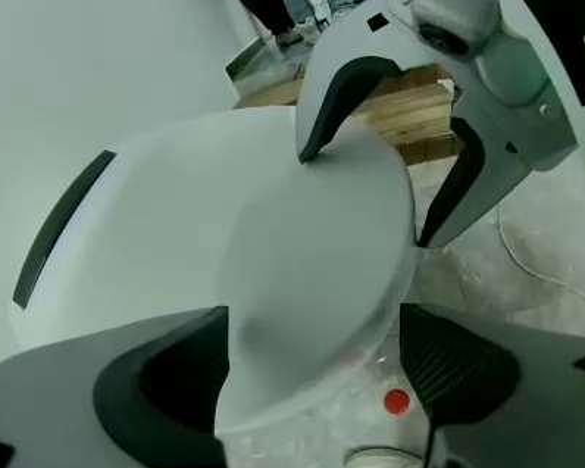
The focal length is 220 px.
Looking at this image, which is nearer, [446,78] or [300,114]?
[300,114]

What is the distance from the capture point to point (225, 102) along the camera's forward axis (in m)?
1.048

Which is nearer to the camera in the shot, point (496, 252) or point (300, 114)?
point (300, 114)

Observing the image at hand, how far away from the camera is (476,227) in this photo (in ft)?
1.557

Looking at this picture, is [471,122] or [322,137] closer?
[471,122]

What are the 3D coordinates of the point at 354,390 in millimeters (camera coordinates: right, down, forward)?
(128, 351, 440)

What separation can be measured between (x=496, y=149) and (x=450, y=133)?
25.55 inches

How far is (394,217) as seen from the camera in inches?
4.65

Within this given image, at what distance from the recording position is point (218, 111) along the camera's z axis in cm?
98.7

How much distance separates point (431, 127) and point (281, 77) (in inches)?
34.83

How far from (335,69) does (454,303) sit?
545 millimetres

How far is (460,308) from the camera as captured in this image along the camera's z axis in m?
0.422

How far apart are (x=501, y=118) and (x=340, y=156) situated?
3.96 inches

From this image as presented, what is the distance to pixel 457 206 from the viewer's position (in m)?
0.101

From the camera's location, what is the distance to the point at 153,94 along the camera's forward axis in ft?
2.122

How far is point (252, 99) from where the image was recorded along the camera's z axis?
105.5cm

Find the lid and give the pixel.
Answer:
(318, 249)

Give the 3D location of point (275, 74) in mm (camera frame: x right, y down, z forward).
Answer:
(-113, -876, 1042)
